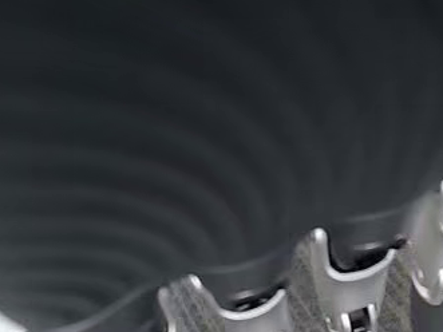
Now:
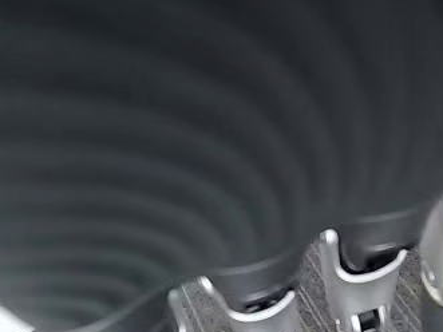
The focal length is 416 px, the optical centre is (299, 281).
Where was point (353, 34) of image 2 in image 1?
on the gripper
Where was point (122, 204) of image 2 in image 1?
on the gripper
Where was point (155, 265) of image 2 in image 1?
on the gripper
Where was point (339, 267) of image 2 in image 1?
moved
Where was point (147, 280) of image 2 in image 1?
on the gripper
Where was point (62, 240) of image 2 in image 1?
on the gripper
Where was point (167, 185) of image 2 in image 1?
on the gripper
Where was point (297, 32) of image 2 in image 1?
on the gripper
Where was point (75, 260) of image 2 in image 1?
on the gripper
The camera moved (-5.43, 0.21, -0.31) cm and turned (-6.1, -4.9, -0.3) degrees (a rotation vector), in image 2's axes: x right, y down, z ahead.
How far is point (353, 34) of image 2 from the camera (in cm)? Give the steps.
In image 1: it moves with the camera, so can't triangulate
Depth by eye ≈ 6.0 cm
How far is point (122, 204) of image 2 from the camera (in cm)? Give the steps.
In image 1: it moves with the camera, so can't triangulate
Depth by eye ≈ 6.8 cm
